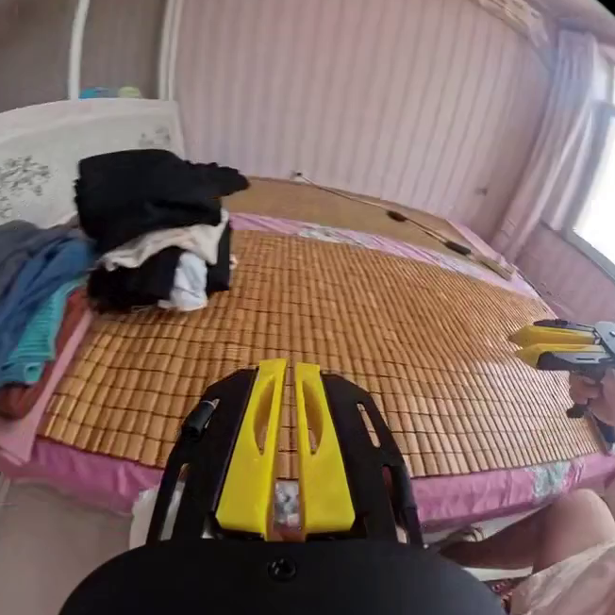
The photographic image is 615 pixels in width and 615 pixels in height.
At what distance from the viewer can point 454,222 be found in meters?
2.050

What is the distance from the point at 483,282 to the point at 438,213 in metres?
1.157

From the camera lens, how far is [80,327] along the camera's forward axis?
0.439 metres

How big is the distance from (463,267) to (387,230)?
1.409ft

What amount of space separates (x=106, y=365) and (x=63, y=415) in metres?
0.128

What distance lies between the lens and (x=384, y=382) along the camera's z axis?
0.509m

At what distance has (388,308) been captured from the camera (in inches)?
29.00

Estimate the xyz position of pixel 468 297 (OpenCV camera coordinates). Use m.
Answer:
(0.629, -0.061, 0.948)

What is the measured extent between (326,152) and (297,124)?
0.287 m

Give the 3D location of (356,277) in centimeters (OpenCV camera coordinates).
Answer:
(15.3, -9.6, 84.0)

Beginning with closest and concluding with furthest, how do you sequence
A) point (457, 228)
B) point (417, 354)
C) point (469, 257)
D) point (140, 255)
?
point (140, 255) → point (417, 354) → point (469, 257) → point (457, 228)

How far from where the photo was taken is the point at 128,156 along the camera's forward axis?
1.484 ft

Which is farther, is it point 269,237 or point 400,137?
point 400,137

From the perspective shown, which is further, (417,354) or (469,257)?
(469,257)

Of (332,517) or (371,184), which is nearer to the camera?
(332,517)

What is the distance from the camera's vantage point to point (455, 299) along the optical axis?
2.943ft

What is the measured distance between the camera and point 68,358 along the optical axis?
39.4 cm

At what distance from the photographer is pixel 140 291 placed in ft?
1.523

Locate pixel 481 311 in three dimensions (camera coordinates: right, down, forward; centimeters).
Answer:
(65.0, -1.0, 88.4)

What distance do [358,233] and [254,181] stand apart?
936 mm

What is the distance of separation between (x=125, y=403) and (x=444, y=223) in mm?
2248

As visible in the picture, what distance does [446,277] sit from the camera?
103.8 cm

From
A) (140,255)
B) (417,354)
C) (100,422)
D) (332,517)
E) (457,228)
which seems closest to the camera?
(332,517)
